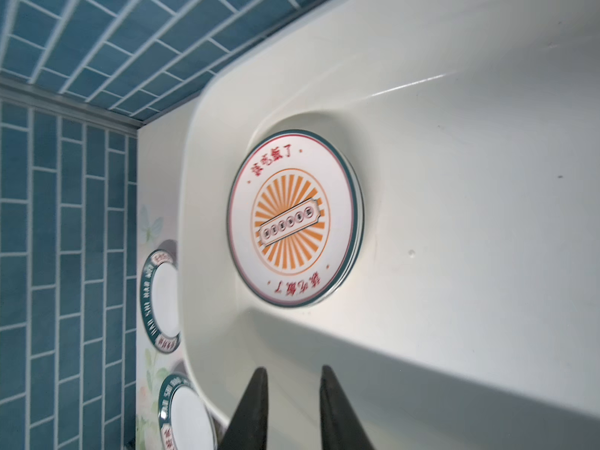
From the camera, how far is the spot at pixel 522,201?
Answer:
approx. 0.184 m
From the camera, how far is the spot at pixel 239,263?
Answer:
approx. 0.311 m
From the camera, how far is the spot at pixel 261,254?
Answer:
approx. 0.300 m
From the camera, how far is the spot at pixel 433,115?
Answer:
approx. 0.220 m
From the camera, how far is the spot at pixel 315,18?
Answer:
approx. 0.193 m
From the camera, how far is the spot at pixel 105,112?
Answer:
approx. 0.540 m
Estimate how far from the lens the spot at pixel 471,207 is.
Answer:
approx. 0.202 m
